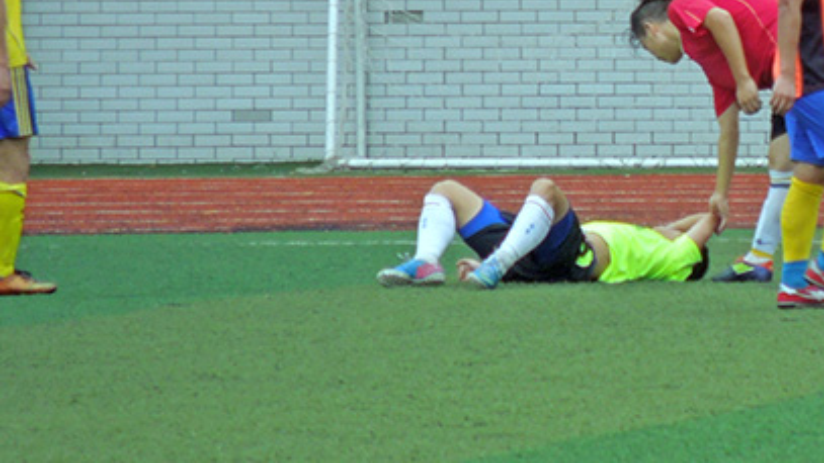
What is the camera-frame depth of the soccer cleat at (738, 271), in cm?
6100.0
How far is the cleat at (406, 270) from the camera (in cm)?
6030.0
